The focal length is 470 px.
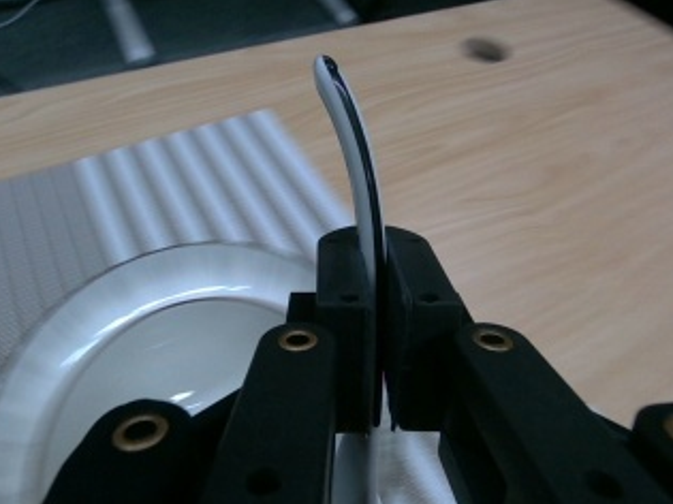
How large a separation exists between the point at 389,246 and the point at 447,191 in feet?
0.852

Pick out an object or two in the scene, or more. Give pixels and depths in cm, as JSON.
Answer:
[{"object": "white spoon", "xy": [353, 156], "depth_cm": 9.8}]

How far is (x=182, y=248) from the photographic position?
254mm

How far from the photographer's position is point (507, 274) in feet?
1.009

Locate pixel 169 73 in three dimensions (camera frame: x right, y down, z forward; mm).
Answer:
(-147, -158, 405)

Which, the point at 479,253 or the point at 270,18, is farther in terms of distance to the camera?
the point at 270,18

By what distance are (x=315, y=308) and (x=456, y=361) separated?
0.028 m

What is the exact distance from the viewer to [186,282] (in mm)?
255

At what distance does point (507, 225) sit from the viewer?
1.094ft

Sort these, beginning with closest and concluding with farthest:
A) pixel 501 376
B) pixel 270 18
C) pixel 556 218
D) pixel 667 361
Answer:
pixel 501 376 < pixel 667 361 < pixel 556 218 < pixel 270 18

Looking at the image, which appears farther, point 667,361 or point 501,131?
point 501,131

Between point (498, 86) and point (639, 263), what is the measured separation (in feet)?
0.681

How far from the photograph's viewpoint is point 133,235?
29.7 centimetres

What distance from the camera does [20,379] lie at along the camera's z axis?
20.8 centimetres

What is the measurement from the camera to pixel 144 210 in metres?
0.311

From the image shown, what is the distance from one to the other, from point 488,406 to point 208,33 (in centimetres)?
156.8

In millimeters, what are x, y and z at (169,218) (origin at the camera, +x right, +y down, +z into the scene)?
(-112, -22, 308)

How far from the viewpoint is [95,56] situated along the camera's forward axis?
1321mm
